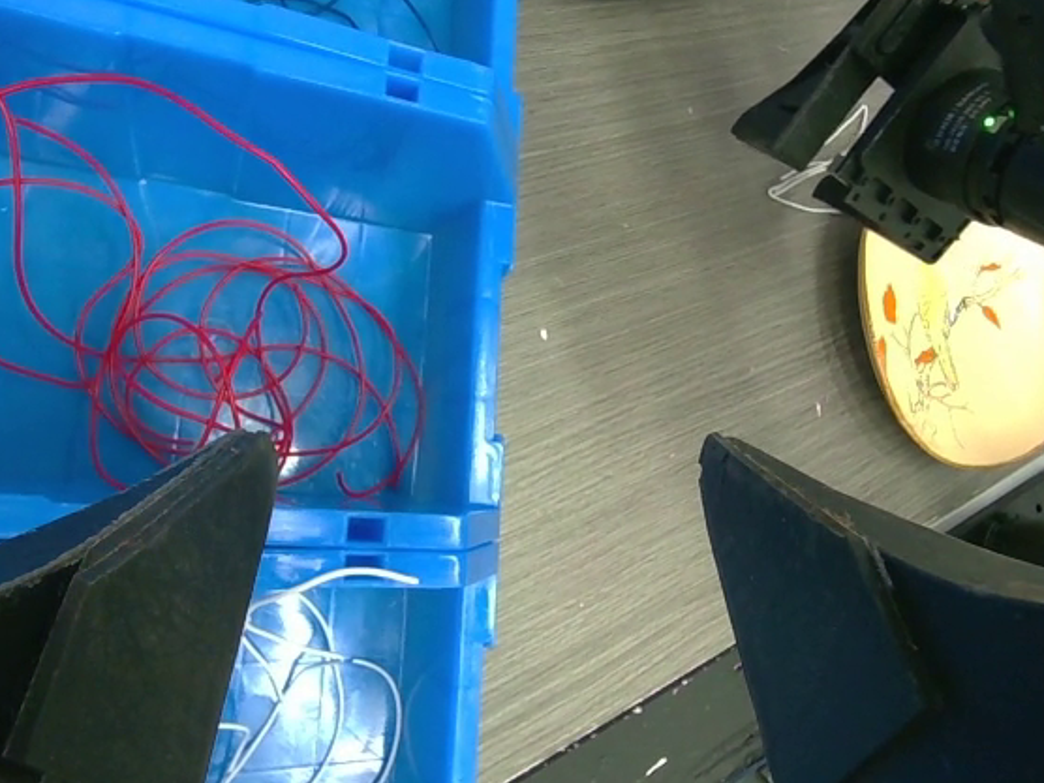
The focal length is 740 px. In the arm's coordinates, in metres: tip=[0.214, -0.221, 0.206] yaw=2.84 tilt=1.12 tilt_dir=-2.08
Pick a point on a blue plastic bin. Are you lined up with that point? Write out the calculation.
Blue plastic bin: at (429, 631)
Going straight down, the gripper lands at: (320, 485)
Error right in the picture ≈ 0.042 m
Error up in the picture ≈ -0.059 m
Picture right, in the arm's axes = (cos(yaw), sin(yaw)) = (cos(2.84), sin(2.84)) = (-0.955, 0.297)
Picture up, in the arm's axes = (-sin(yaw), cos(yaw)) = (-0.297, -0.955)
Move = error right × picture right + error up × picture up = 0.042 × (-0.955, 0.297) + (-0.059) × (-0.297, -0.955) = (-0.023, 0.069) m
Goal = tip + move = (0.214, -0.221) + (-0.023, 0.069) = (0.191, -0.152) m
Distance to move = √((-0.023)² + 0.069²) = 0.073 m
Lined up (within 0.02 m)? 0.073 ≥ 0.02, so no
